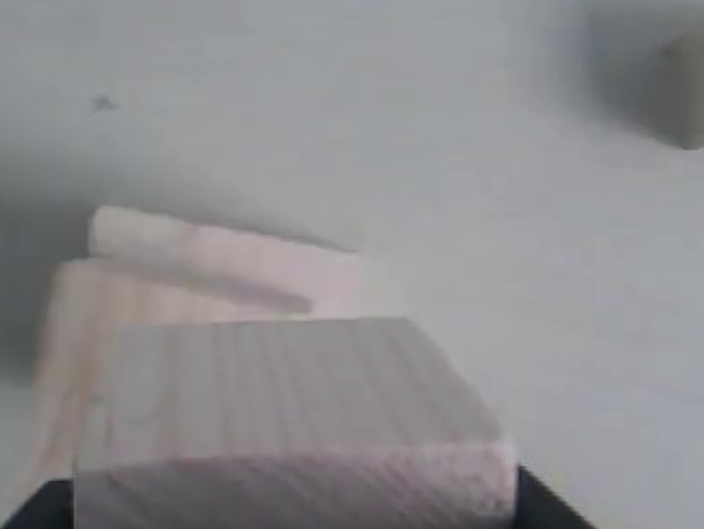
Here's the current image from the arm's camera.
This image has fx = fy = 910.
From the camera, how far is point (x=466, y=252) (cm)? Return JSON.

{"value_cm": 34.4}

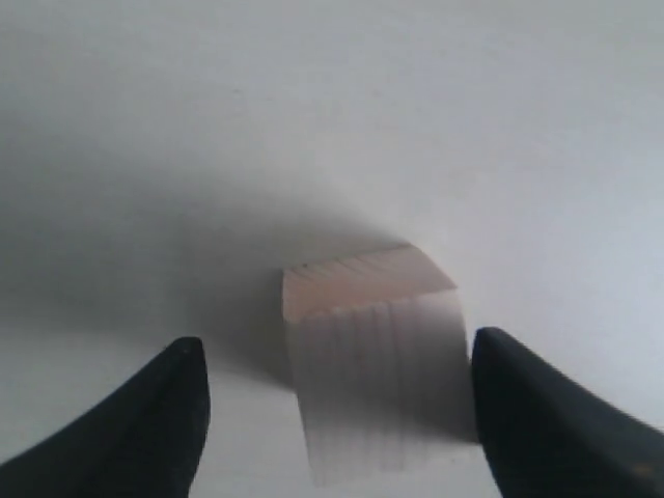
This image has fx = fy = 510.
From the camera, how far is point (x=551, y=187) (cm)? Return JSON.

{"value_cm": 14.8}

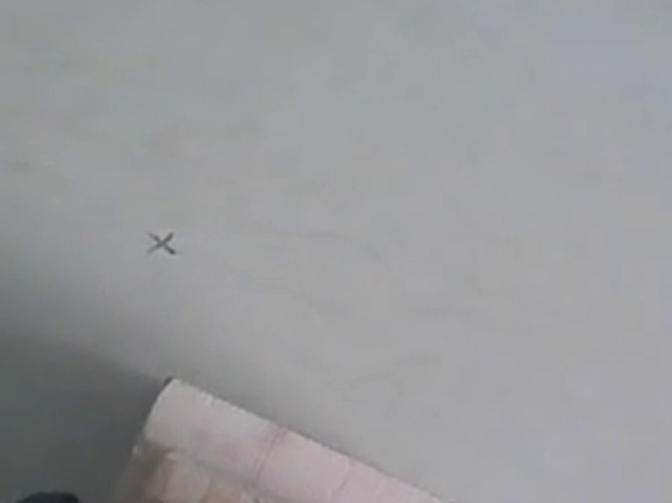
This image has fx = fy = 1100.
From the camera, how far is point (x=5, y=319) (cm)? Return JSON.

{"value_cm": 33.7}

